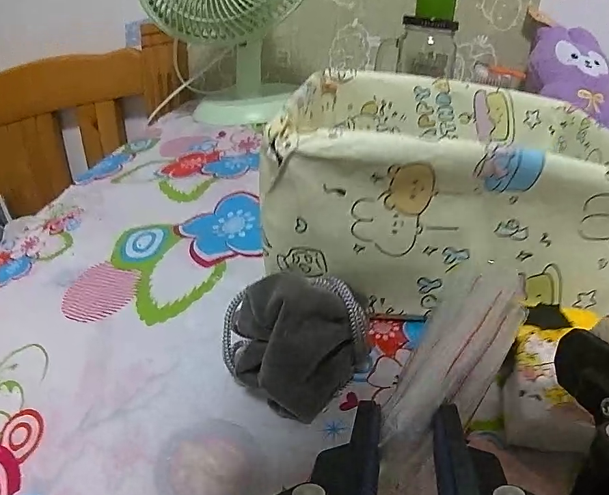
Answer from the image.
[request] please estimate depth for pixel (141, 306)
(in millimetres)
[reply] 230 millimetres
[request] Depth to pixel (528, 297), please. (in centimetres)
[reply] 18.3 centimetres
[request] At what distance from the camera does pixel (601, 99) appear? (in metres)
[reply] 0.451 metres
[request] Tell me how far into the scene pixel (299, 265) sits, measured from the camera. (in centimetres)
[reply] 18.8 centimetres
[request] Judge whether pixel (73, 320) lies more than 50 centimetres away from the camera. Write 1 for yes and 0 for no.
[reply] 0
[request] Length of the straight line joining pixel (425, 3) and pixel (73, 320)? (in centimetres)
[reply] 49.2 centimetres
